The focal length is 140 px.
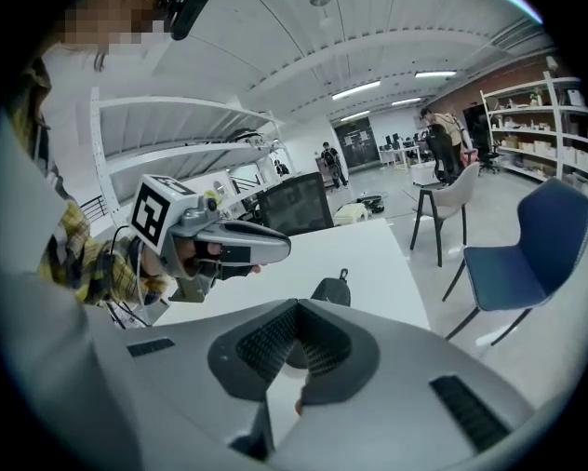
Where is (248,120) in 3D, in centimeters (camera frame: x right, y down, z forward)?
(-55.8, -139.4, 137.7)

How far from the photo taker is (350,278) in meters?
0.297

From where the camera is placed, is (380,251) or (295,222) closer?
(380,251)

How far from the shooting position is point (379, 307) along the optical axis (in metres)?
0.208

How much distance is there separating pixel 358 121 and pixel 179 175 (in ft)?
19.318

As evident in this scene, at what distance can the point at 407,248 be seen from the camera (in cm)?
121.9

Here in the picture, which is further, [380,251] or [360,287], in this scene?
[380,251]

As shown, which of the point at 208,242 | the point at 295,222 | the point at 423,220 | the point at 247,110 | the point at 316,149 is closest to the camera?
the point at 208,242

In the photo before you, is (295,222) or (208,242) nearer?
(208,242)

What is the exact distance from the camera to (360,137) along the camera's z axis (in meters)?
4.283

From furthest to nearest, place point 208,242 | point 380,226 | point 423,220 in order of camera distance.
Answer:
point 423,220, point 380,226, point 208,242

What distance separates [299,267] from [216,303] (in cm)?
28.7

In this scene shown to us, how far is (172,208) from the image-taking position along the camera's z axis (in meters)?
0.112

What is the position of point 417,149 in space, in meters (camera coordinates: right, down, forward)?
(3.535, -2.455, 2.821)

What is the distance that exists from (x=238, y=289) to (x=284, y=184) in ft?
2.336

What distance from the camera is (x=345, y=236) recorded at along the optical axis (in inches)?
17.63

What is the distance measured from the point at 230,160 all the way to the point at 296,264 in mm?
1499

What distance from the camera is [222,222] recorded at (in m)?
0.187

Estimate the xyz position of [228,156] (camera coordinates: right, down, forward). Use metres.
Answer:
(-0.649, -0.769, 1.201)

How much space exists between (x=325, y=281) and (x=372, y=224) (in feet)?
0.994

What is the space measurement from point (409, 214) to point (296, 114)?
13.522 ft

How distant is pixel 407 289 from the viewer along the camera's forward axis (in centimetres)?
20.4

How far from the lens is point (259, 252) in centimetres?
14.0
